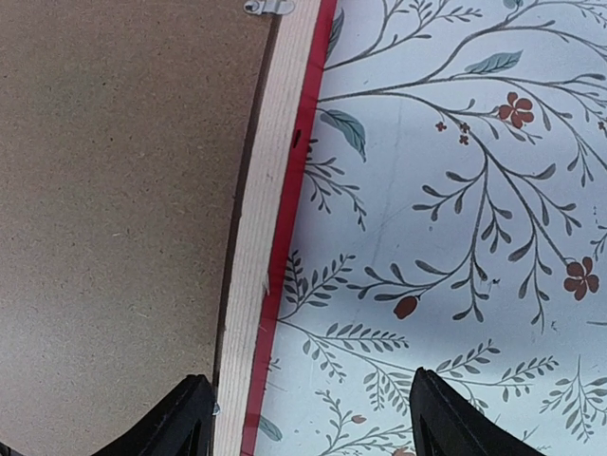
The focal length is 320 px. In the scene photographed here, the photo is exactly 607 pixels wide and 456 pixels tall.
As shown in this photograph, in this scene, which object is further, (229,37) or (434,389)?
(229,37)

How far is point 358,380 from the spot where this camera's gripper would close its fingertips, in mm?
48

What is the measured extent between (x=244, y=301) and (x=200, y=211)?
0.04m

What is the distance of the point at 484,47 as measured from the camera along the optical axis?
0.11 metres

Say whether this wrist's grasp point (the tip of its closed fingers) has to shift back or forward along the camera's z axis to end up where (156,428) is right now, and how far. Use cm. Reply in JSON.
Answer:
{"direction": "back", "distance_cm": 3.1}

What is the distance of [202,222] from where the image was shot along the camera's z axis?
0.13 meters

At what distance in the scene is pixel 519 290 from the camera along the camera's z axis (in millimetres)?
110

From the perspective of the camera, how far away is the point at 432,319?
4.81 inches

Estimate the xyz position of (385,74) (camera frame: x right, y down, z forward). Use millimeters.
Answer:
(34, -64, 125)

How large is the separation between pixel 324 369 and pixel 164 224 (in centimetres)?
9.6

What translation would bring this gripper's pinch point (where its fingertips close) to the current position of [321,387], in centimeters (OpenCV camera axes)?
(0.6, 2.2, 4.5)

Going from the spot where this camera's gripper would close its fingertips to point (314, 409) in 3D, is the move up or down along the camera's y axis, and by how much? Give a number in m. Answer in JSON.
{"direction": "down", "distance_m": 0.036}

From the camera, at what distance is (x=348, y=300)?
5.24 inches

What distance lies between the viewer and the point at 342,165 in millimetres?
132

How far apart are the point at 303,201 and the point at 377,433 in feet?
0.38

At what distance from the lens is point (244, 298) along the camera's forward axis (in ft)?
0.44

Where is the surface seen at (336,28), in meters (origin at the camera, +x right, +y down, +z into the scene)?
(0.014, -0.091, 0.130)

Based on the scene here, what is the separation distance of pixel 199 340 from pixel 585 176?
184 mm

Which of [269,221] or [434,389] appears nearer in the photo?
[434,389]

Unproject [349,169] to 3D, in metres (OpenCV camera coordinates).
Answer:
(0.018, -0.023, 0.132)

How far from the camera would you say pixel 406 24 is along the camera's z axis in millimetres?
120

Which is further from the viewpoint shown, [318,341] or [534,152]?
[318,341]

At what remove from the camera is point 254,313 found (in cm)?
13.6

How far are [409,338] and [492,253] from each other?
4.9 cm

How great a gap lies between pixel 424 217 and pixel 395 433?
0.333ft
